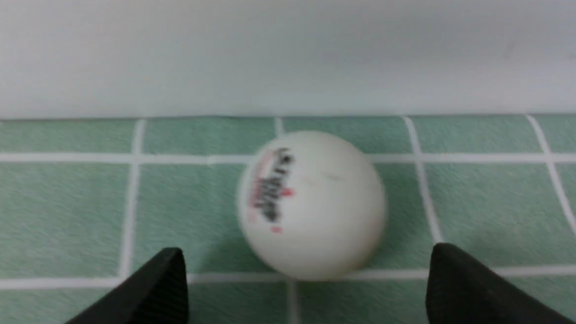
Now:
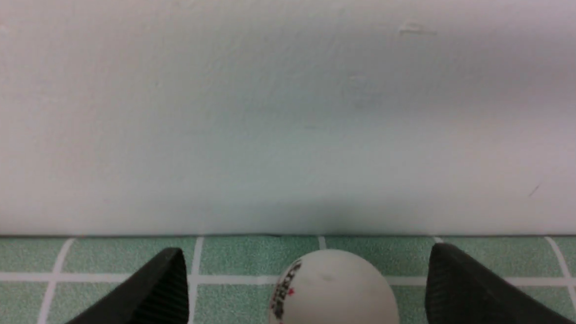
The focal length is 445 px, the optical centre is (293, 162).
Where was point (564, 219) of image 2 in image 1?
[545, 94]
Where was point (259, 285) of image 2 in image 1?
[209, 165]
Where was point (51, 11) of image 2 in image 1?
out of view
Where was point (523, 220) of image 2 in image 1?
[500, 95]
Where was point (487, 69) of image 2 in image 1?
out of view
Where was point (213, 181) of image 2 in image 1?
[146, 43]
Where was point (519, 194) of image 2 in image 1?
[494, 59]
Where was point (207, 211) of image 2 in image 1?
[148, 86]
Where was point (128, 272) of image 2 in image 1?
[60, 152]
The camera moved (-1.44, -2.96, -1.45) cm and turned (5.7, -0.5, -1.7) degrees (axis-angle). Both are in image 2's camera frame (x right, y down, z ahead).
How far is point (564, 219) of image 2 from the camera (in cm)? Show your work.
Same point in image 1: (545, 94)
Lens distortion: small
Without the rotation = (545, 94) rotated by (-5.7, 0.5, 1.7) degrees = (549, 146)
Parallax in y = 146 − 219 = -73 px
Pixels from centre = 146 − 162 = -16 px
Depth = (focal length × move down − pixels from centre × move ahead) ÷ parallax = (445 × (-2.96) − (-16) × (-1.45)) ÷ (-73) = (-1317.2 − 23.2) ÷ (-73) = -1340.4 ÷ (-73) = 18.4 cm
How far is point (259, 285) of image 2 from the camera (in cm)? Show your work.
Same point in image 1: (209, 165)
Lens distortion: small
Without the rotation = (209, 165) rotated by (-5.7, 0.5, 1.7) degrees = (212, 207)
Parallax in y = 207 − 285 = -78 px
Pixels from centre = 207 − 162 = 45 px
Depth = (focal length × move down − pixels from centre × move ahead) ÷ parallax = (445 × (-2.96) − 45 × (-1.45)) ÷ (-78) = (-1317.2 − (-65.25)) ÷ (-78) = -1251.95 ÷ (-78) = 16.1 cm
